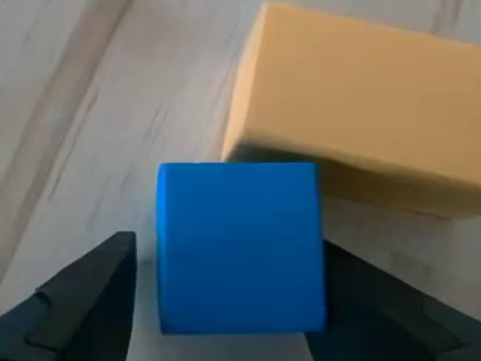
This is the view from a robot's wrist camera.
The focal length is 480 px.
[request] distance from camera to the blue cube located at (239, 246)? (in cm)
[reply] Roughly 8.5 cm.
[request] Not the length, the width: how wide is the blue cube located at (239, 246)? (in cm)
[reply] Roughly 2.9 cm.
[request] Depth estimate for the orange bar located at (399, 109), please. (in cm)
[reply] Roughly 9.1 cm.
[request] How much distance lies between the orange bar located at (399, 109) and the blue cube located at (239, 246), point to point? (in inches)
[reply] Roughly 1.6 in.
